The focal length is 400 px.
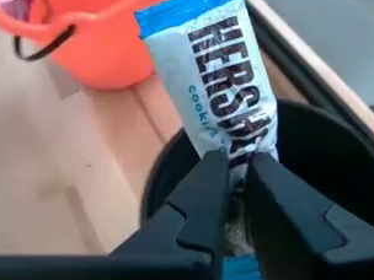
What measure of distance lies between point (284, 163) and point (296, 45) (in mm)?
142

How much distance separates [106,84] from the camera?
15.70 inches

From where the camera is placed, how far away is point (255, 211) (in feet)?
0.32

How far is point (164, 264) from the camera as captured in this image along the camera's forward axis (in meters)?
0.04

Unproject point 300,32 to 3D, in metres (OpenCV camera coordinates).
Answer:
(0.421, -0.398, 1.435)

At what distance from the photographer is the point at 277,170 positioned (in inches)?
3.69

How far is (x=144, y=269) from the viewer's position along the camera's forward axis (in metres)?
0.04

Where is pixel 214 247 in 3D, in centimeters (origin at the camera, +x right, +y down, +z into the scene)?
(0.4, 1.6, 6.3)

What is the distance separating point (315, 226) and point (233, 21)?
0.05m

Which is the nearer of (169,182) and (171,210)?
(171,210)

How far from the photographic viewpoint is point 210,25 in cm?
9.4

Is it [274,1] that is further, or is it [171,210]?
[274,1]

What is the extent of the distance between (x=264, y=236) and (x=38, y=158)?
35.3 centimetres

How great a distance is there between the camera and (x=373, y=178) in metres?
0.24

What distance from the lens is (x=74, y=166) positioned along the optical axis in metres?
0.39

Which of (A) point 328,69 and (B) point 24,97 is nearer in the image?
(A) point 328,69
